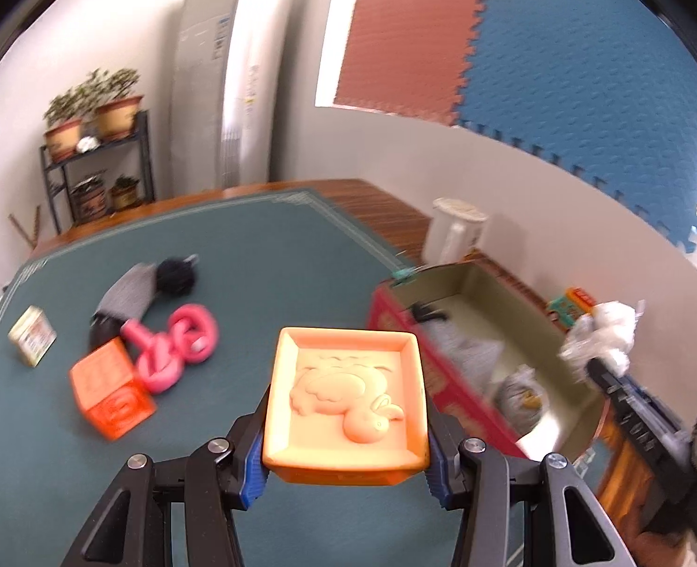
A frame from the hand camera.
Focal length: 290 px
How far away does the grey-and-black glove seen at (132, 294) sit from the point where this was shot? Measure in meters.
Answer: Roughly 0.249 meters
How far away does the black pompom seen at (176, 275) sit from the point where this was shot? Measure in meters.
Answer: Roughly 0.292 meters
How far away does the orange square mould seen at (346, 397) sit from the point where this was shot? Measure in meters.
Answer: Roughly 0.091 meters
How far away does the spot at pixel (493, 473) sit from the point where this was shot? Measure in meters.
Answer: Roughly 0.057 meters
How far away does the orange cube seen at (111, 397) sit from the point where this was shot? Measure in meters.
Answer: Roughly 0.146 meters
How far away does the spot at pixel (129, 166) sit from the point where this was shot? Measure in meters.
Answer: Roughly 1.180 meters
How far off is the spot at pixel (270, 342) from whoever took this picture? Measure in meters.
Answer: Roughly 0.278 meters
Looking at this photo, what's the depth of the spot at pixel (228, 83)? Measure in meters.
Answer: Roughly 0.903 meters
